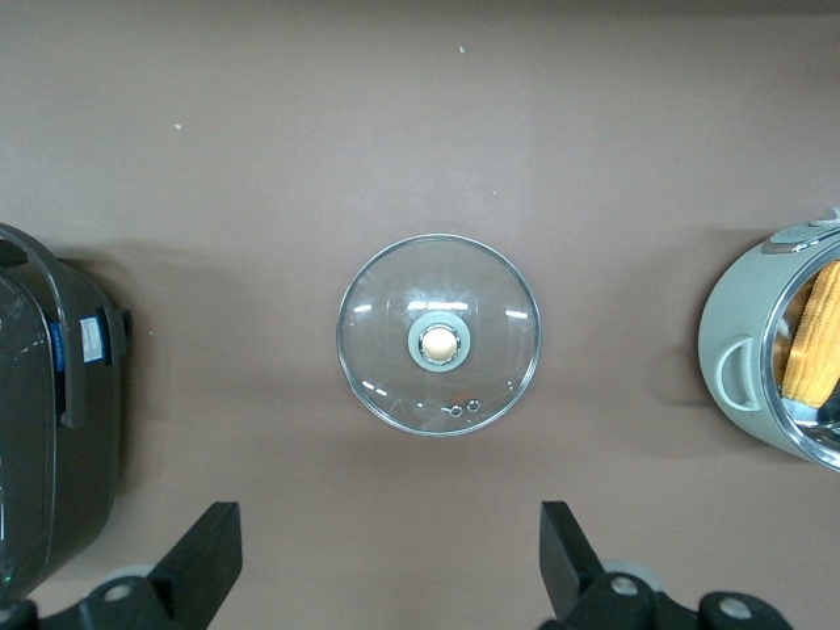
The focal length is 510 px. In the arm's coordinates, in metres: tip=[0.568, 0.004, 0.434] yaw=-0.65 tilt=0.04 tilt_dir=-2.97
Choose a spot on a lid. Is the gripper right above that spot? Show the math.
Lid: at (439, 318)
Spot straight below the gripper: (425, 333)
Error right in the image ≈ 0.014 m
Error up in the image ≈ 0.014 m
Image right, in the arm's axes = (cos(yaw), sin(yaw)) = (cos(-0.65), sin(-0.65)) = (0.796, -0.605)
Image up, in the arm's axes = (-sin(yaw), cos(yaw)) = (0.605, 0.796)
Move = error right × image right + error up × image up = 0.014 × (0.796, -0.605) + 0.014 × (0.605, 0.796) = (0.020, 0.003) m
Goal = tip + move = (0.568, 0.004) + (0.020, 0.003) = (0.588, 0.007) m
Length of the move = √(0.020² + 0.003²) = 0.02022 m
Lined up (within 0.02 m)? 0.02022 ≥ 0.02, so no
